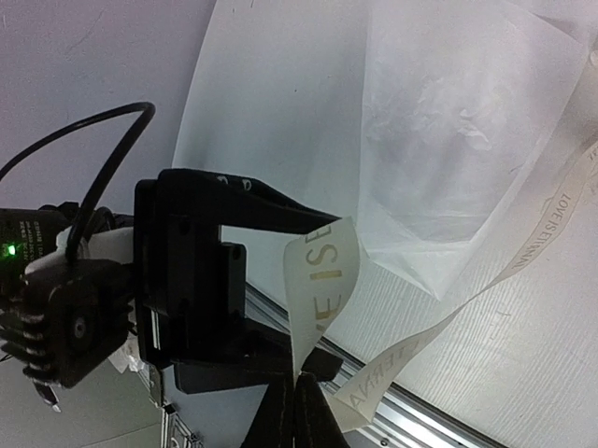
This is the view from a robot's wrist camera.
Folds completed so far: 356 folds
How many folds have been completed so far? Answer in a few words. 356 folds
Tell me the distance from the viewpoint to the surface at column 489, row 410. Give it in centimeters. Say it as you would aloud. twenty-nine centimetres
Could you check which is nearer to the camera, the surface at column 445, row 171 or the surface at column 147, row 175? the surface at column 445, row 171
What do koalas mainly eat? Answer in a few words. Eucalyptus leaves
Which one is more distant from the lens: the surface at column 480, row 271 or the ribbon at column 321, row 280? the surface at column 480, row 271
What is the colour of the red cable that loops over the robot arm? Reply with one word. Black
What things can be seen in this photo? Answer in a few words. Robot gripper, ribbon, translucent sheet, cable, metal rail, white table
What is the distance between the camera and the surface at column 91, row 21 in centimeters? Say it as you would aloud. forty-seven centimetres
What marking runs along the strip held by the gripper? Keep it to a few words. Printed capital letters
